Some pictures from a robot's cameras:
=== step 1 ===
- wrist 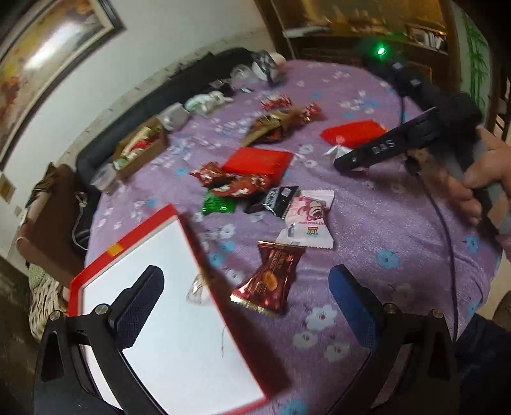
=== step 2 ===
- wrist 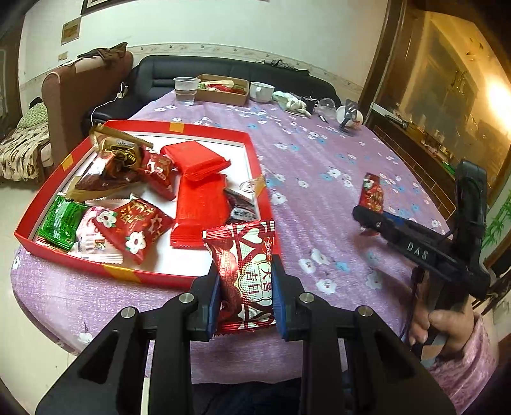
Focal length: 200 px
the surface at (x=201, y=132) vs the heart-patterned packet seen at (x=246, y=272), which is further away Of the surface at (x=201, y=132) and the heart-patterned packet seen at (x=246, y=272), the more distant from the viewpoint is the surface at (x=201, y=132).
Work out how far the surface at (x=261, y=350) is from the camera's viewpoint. The surface at (x=261, y=350) has a depth from the camera of 0.119 m.
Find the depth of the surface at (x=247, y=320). Looking through the camera, the surface at (x=247, y=320) is about 0.099 m away.
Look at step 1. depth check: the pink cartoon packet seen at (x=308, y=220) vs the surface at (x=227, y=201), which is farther Seen from the camera, of the pink cartoon packet seen at (x=308, y=220) and the surface at (x=227, y=201) the further one is the surface at (x=227, y=201).
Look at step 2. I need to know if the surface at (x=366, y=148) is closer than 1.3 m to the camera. Yes
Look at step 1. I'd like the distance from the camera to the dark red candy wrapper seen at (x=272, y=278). From the lens, the dark red candy wrapper seen at (x=272, y=278) is about 0.162 m away.
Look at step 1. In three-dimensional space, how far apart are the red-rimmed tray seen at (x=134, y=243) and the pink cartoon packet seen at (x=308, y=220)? The Euclidean distance from the red-rimmed tray seen at (x=134, y=243) to the pink cartoon packet seen at (x=308, y=220) measures 0.249 m.
